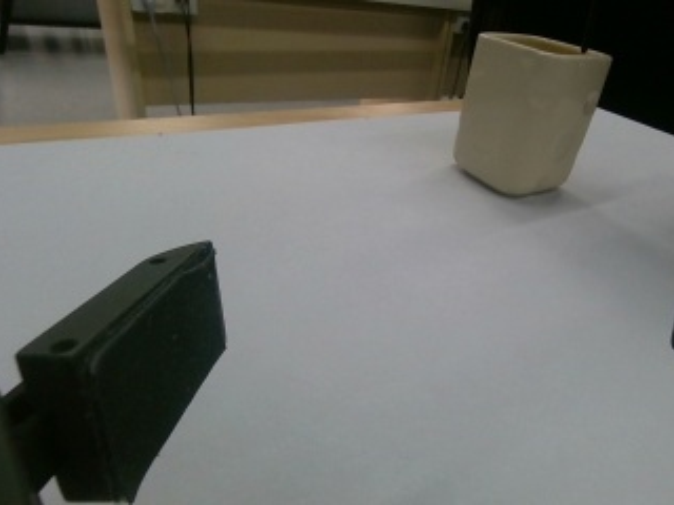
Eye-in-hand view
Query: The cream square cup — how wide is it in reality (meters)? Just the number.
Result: 0.097
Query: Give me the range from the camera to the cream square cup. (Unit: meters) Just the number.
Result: 0.308
